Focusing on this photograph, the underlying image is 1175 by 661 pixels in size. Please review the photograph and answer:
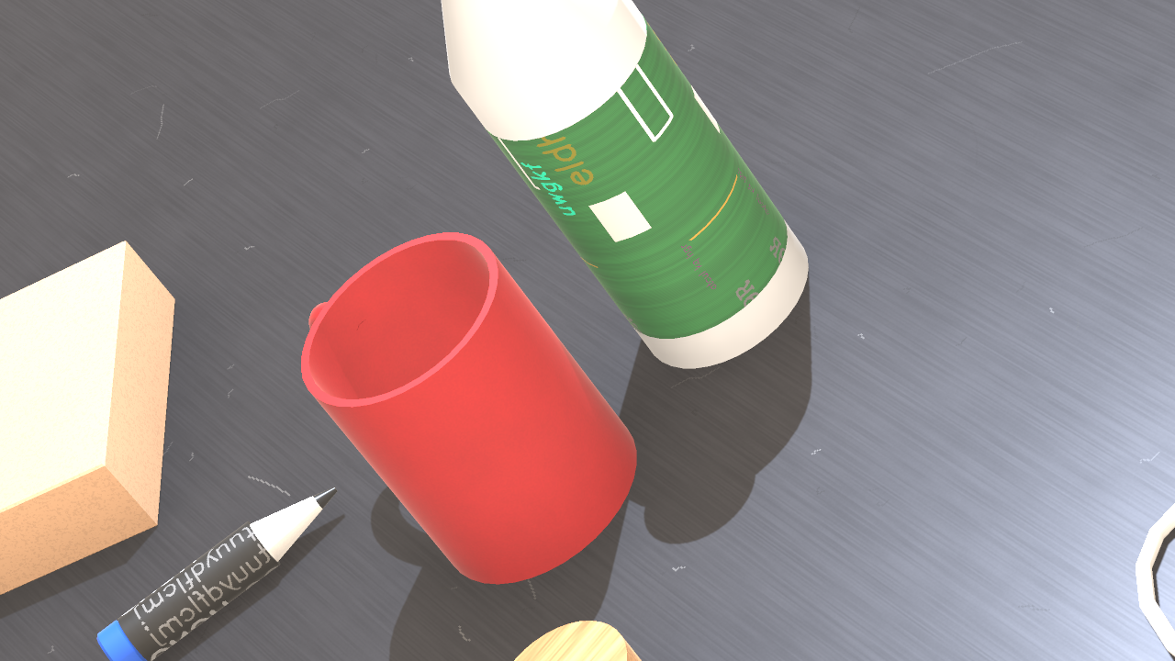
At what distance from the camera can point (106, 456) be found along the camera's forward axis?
1398 millimetres

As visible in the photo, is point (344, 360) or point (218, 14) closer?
point (344, 360)

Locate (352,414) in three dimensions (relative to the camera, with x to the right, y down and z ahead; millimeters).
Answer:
(-73, 26, 1248)

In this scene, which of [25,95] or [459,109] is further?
[25,95]

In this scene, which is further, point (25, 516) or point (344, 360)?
point (25, 516)

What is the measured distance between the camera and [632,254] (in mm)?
1284

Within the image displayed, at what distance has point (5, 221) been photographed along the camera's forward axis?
160.7 centimetres

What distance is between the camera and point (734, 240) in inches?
50.85

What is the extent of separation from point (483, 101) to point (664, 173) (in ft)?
0.207

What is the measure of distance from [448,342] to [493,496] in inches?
2.73

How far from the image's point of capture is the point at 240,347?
146.2 cm

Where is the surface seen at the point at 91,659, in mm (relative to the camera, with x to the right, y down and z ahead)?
(-169, 112, 1380)

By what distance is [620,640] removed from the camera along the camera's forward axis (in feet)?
3.888

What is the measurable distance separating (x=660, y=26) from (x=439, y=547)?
25.2 cm

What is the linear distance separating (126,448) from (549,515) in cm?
20.5

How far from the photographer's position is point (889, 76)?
4.502 feet

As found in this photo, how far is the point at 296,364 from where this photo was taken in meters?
1.437
